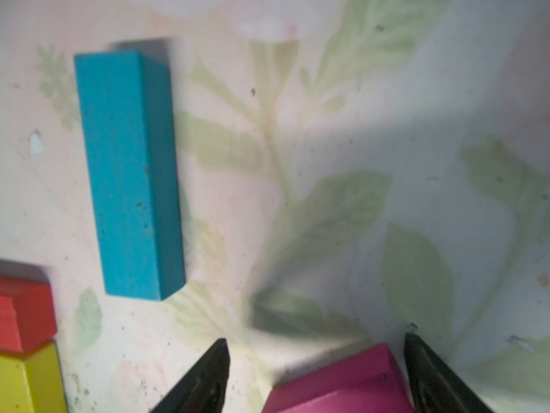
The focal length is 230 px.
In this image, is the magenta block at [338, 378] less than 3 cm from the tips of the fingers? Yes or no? yes
